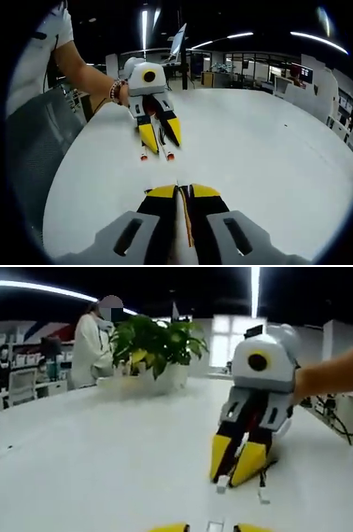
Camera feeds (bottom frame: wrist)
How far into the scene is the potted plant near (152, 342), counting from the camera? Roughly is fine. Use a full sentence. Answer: From the lens, the potted plant near (152, 342) is about 672 mm away.
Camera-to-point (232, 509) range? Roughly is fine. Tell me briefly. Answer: From the lens, point (232, 509) is about 136 mm away.
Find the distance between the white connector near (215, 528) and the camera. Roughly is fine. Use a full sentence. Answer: Seen from the camera, the white connector near (215, 528) lies at a depth of 111 mm.
